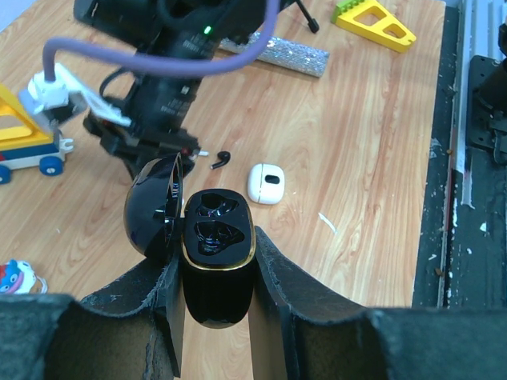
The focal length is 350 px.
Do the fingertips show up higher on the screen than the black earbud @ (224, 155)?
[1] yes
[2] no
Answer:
[2]
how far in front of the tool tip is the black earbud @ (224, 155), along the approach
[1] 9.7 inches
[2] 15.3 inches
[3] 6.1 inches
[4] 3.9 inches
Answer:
[1]
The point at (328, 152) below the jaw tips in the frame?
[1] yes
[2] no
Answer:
[2]
